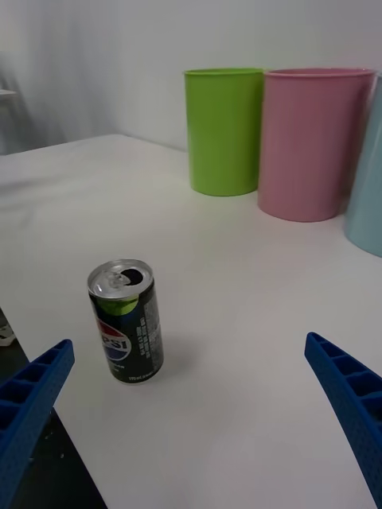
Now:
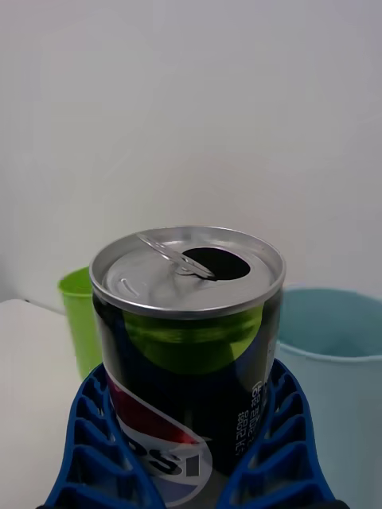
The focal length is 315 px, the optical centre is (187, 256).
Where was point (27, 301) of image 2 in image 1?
[128, 135]
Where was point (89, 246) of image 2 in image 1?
[199, 62]
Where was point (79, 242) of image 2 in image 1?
[188, 59]
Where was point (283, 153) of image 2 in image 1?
out of view
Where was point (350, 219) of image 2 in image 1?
out of view
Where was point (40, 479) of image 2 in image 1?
[164, 218]
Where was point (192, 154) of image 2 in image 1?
out of view
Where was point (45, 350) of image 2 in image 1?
[151, 161]
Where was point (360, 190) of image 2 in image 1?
out of view
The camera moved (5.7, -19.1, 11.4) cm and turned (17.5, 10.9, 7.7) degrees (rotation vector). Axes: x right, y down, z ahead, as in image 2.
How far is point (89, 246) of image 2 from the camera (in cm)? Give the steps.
Match in image 1: (199, 62)
Lens distortion: too large to triangulate
Estimated depth ~ 73.0 cm
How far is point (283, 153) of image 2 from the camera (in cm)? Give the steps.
Match in image 1: out of view, so can't triangulate
Estimated depth ~ 43.7 cm
